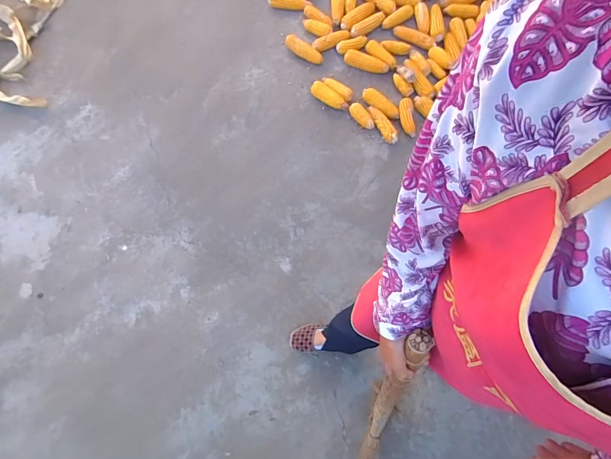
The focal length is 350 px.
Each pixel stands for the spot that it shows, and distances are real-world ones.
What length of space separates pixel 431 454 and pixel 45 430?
123.1 cm

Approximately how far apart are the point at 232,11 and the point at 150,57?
459 millimetres

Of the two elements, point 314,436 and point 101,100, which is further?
point 101,100

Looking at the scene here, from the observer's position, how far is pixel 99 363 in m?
1.20

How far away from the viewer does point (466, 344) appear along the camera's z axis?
1.347 feet

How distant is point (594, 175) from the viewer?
0.18 m

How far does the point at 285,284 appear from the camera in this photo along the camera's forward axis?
126.5 cm

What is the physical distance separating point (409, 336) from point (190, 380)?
91.5 cm

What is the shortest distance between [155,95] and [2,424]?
1.34 meters

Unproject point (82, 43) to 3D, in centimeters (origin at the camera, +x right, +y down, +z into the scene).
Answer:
(-101.9, -84.7, 160.6)

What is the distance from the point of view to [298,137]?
1.49 m

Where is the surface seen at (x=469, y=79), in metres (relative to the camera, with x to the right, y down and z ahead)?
(0.110, -0.101, 0.237)

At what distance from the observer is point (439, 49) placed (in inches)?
63.84

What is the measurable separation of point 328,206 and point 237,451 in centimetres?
88.0

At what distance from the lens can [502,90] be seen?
209mm

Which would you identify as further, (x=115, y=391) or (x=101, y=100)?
(x=101, y=100)

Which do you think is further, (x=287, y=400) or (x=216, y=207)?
(x=216, y=207)

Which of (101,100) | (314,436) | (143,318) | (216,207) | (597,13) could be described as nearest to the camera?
(597,13)

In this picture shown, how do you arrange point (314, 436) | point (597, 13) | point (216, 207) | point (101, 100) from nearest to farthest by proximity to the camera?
point (597, 13) < point (314, 436) < point (216, 207) < point (101, 100)

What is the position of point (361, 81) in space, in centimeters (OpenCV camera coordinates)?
(25.4, -67.3, 160.5)

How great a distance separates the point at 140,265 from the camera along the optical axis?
4.308ft

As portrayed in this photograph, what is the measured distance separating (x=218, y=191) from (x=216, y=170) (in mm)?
93

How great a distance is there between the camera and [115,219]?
137.9 centimetres
